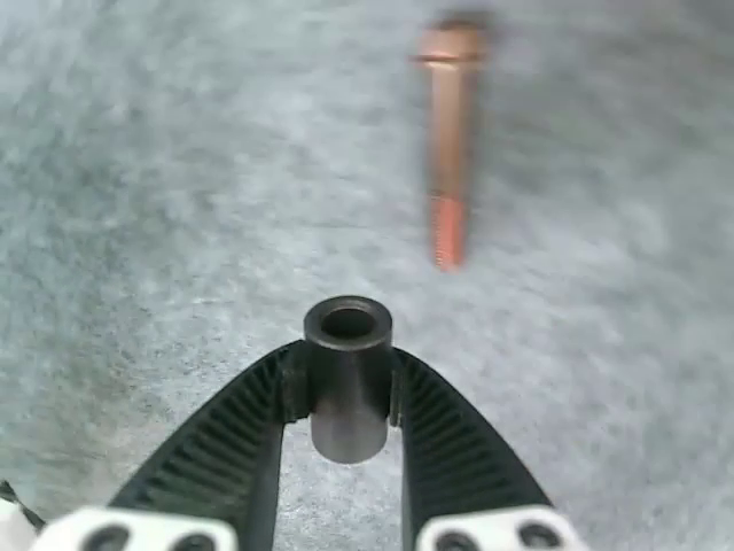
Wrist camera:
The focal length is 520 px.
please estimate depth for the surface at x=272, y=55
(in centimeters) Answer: 14.7 cm.
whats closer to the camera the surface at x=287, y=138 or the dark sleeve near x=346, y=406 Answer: The dark sleeve near x=346, y=406.
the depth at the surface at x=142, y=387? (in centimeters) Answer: 20.7 cm.
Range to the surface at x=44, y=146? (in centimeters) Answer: 16.0 cm.
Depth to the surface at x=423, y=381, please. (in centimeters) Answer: 11.8 cm.
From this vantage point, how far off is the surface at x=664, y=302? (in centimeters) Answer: 18.7 cm.
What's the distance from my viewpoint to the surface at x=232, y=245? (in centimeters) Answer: 17.6 cm.
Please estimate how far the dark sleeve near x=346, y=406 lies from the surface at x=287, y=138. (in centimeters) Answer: 8.5 cm.
